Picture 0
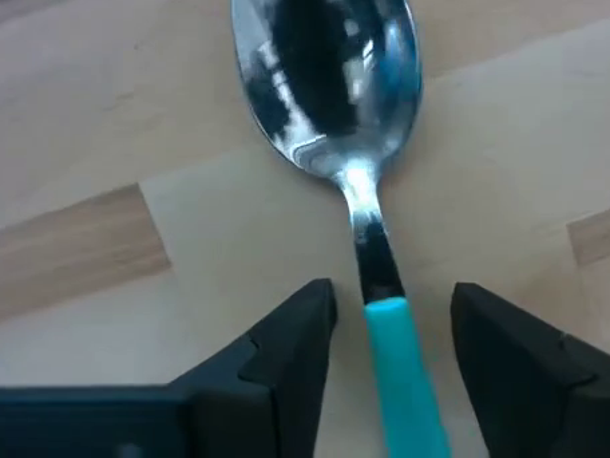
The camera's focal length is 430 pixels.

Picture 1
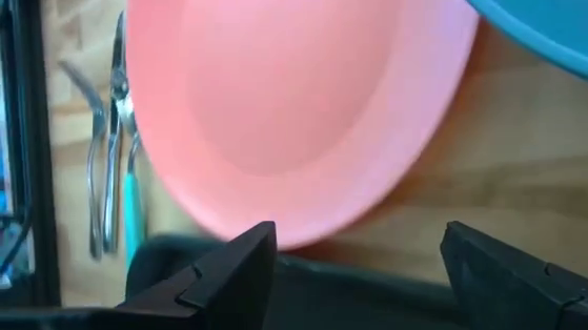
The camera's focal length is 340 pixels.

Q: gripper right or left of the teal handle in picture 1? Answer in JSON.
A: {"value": "right"}
